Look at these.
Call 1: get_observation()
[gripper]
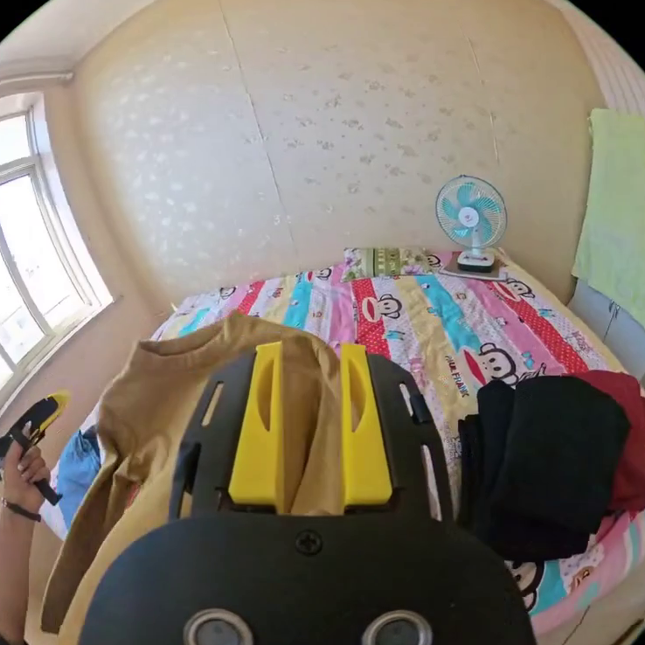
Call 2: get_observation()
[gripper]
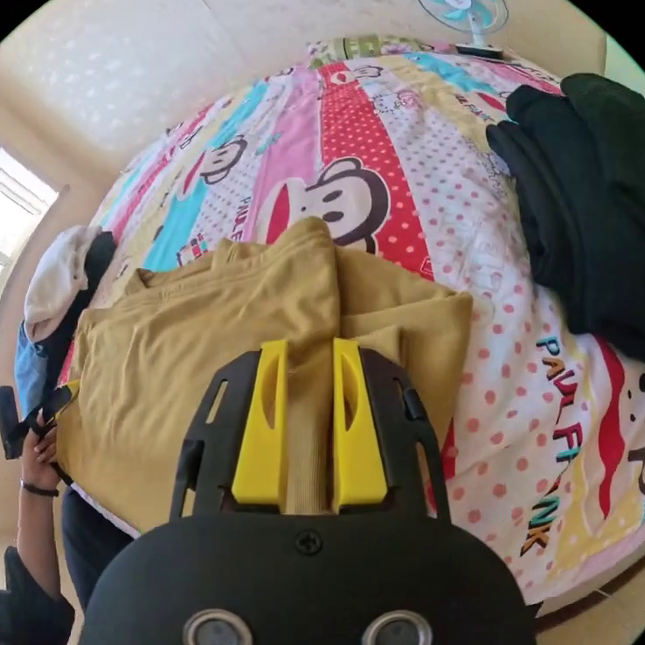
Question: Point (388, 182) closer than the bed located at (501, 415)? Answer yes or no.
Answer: No.

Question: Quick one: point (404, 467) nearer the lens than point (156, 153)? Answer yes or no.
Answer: Yes.

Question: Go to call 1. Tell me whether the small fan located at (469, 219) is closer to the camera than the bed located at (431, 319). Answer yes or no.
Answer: No.

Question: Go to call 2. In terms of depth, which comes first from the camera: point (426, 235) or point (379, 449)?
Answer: Point (379, 449).

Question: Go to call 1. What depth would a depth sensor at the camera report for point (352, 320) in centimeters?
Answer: Approx. 109 centimetres.

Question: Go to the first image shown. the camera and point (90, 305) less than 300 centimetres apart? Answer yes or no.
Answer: Yes.

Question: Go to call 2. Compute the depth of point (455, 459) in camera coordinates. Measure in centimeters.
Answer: Approx. 13 centimetres.

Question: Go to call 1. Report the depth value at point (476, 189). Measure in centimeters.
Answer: Approx. 103 centimetres.

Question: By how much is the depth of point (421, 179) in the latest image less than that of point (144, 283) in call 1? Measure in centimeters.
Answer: 155 centimetres.

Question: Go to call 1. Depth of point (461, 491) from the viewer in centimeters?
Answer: Approx. 37 centimetres.

